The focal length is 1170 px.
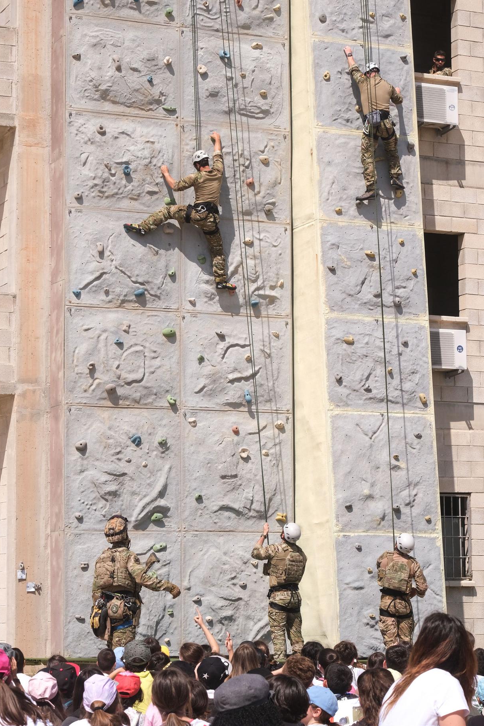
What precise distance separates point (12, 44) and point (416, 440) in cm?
840

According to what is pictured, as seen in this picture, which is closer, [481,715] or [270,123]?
[481,715]

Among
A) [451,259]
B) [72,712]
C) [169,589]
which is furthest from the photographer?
[451,259]

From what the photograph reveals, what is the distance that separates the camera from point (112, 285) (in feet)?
53.9

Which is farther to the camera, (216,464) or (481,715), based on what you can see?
(216,464)

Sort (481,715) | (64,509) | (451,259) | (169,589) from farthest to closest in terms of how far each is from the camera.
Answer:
(451,259)
(64,509)
(169,589)
(481,715)

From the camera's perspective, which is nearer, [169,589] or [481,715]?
[481,715]

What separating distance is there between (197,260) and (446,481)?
538 cm

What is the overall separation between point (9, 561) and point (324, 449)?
472 cm

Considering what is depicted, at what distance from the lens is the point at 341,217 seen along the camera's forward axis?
56.8 feet

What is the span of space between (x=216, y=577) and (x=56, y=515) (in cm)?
242

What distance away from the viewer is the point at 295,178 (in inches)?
700

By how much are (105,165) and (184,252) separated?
1657 mm

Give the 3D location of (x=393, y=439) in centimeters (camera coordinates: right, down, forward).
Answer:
(221, 112, 1703)

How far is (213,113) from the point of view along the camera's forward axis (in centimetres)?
1739

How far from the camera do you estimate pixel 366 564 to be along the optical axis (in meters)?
16.5

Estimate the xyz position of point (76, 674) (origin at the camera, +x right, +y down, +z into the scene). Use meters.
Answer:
(-1.31, 2.46, 9.25)

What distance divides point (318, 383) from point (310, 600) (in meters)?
3.13

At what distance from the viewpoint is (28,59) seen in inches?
682

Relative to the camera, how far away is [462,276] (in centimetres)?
1932

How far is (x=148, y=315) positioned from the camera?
16621 millimetres

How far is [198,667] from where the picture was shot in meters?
8.49

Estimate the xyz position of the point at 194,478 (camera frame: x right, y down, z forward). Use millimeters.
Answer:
(-669, 1645, 16585)
